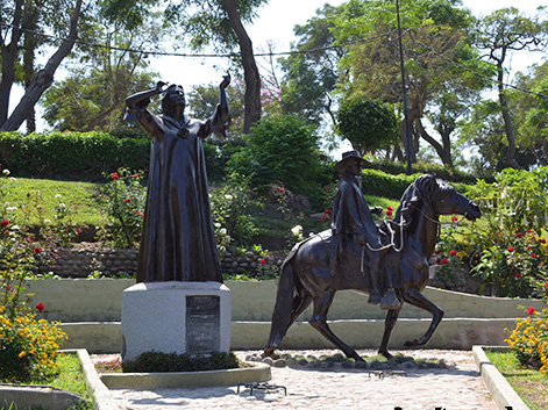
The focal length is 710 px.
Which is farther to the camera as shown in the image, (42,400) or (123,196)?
(123,196)

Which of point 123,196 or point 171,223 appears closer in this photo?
point 171,223

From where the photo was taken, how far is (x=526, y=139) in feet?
165

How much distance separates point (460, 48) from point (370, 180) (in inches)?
687

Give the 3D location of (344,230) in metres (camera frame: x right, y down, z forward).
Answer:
(1.02, 0.37, 10.18)

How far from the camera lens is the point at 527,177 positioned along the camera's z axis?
1713cm

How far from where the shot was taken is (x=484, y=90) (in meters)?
41.3

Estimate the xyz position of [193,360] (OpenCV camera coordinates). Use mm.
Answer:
(-978, 1899, 8715)

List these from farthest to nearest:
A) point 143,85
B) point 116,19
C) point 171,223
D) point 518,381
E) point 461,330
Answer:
1. point 143,85
2. point 116,19
3. point 461,330
4. point 171,223
5. point 518,381

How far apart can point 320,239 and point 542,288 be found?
149 inches

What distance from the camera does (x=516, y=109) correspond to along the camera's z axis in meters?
52.4

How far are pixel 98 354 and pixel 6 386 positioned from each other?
5.29 metres

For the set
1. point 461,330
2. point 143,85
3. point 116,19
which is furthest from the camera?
point 143,85

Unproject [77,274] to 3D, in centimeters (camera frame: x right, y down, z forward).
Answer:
(-394, 140, 1437)

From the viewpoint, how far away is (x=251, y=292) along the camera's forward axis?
14.0 m

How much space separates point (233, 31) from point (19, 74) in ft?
41.9

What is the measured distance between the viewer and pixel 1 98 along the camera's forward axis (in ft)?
101

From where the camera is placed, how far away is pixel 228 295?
932cm

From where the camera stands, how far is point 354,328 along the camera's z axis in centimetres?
1318

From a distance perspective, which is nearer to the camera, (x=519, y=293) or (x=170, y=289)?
(x=170, y=289)

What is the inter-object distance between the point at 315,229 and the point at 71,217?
610 cm

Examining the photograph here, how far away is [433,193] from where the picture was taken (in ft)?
33.7

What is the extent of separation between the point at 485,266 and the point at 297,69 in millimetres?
36727
